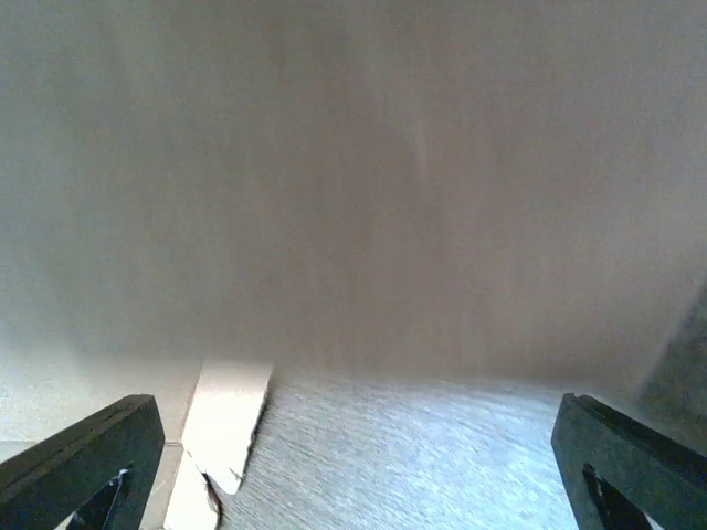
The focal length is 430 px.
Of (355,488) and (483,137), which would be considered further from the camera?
(355,488)

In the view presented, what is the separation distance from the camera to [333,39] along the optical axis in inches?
7.34

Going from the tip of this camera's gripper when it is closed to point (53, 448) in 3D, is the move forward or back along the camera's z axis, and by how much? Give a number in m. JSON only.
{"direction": "back", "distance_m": 0.026}

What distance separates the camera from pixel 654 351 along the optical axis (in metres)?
0.101

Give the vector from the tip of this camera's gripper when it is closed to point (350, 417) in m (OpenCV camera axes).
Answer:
(-0.002, 0.025, 0.072)

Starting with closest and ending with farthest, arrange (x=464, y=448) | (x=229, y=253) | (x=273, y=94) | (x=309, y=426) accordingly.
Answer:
(x=464, y=448), (x=309, y=426), (x=273, y=94), (x=229, y=253)

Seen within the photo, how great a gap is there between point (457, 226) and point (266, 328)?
111 millimetres

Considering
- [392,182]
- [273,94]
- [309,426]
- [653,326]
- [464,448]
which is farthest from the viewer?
[273,94]

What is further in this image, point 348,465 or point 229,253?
point 229,253

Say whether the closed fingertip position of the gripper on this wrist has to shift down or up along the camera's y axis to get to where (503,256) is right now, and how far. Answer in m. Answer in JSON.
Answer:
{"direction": "up", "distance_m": 0.037}

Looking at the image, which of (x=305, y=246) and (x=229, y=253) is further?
(x=229, y=253)

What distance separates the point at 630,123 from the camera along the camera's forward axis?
0.107 metres

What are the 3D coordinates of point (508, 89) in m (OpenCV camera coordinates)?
(0.048, -0.053, 0.130)

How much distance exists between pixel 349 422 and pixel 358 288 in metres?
0.052

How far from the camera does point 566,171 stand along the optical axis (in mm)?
117

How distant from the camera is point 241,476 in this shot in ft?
0.709

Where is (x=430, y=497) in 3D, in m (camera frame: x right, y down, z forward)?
(0.026, 0.076, 0.141)

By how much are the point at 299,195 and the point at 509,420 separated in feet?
0.414

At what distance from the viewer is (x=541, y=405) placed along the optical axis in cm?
11.8

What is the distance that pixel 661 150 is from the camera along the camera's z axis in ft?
0.335

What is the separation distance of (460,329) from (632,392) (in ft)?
0.159

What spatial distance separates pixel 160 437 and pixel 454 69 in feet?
0.459

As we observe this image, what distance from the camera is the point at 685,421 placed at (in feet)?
0.315

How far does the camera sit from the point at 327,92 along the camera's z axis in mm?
187

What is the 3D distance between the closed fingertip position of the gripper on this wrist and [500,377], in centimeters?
5.3

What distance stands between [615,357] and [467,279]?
45mm

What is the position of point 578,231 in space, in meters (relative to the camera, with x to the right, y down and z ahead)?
(0.060, -0.009, 0.114)
